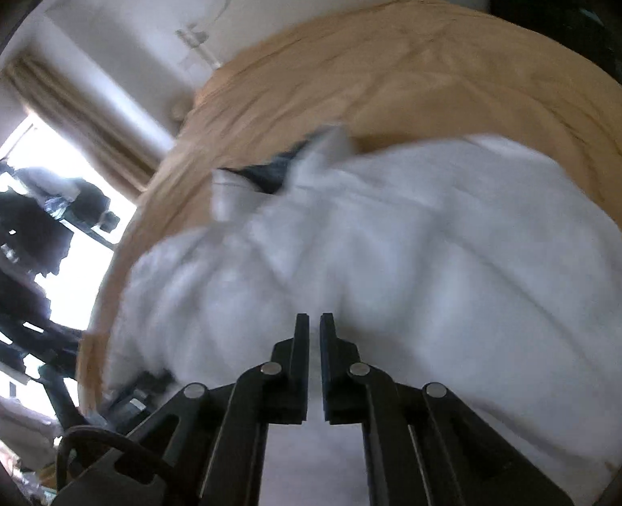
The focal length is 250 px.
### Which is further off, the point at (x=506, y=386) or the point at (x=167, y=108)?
the point at (x=167, y=108)

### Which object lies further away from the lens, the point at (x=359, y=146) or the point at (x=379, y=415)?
the point at (x=359, y=146)

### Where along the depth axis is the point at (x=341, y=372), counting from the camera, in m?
0.077 meters

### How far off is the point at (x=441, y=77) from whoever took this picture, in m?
0.261 meters

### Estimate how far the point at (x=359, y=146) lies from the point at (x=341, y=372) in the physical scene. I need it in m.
0.266 meters

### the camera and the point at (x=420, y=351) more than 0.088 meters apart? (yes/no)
yes

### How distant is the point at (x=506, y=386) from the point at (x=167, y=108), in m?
2.077 meters

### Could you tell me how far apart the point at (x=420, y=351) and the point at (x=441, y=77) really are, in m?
0.372 meters

